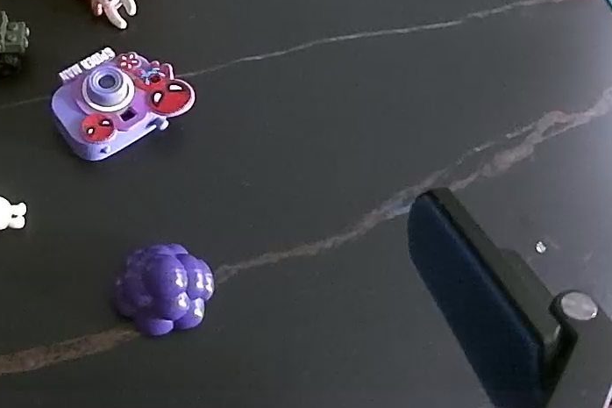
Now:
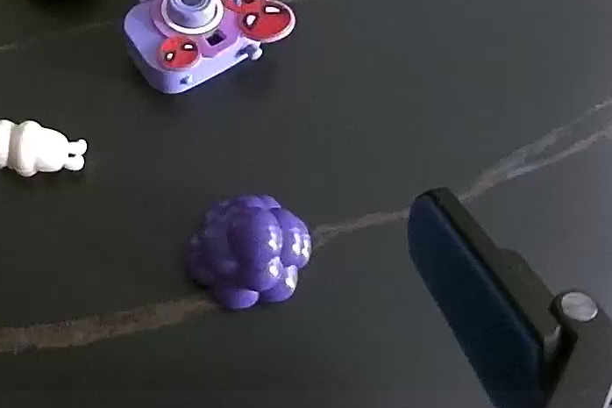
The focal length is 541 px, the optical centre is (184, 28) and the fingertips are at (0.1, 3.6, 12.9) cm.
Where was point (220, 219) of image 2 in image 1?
[137, 264]
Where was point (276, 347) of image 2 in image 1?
[194, 364]
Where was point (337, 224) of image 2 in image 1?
[236, 263]
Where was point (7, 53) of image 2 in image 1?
out of view
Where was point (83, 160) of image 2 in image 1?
[24, 219]
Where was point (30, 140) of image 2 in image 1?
out of view
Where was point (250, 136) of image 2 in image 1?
[161, 193]
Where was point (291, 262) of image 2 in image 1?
[197, 296]
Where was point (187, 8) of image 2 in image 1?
[103, 90]
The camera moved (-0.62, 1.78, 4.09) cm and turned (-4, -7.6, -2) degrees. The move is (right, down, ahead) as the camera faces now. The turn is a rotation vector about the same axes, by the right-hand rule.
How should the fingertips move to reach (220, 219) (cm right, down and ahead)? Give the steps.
Same point in image 1: (137, 264)
Lens distortion: too large to triangulate
Depth by eye ≈ 16.5 cm
Right of the camera ≈ 1.2 cm
Down from the camera ≈ 6.1 cm
From the fingertips = (right, down, depth) - fingertips = (1.2, 6.1, 16.5) - (0.1, 3.6, 12.9) = (1.1, 2.5, 3.6) cm
Would the fingertips close on that exact spot? no
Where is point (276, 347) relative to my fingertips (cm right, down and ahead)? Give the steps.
Same point in image 1: (194, 364)
Lens distortion: too large to triangulate
Depth by eye ≈ 15.6 cm
Right of the camera ≈ 3.1 cm
Down from the camera ≈ 10.7 cm
From the fingertips = (right, down, depth) - fingertips = (3.1, 10.7, 15.6) - (0.1, 3.6, 12.9) = (3.0, 7.1, 2.7) cm
Would the fingertips close on that exact spot? no
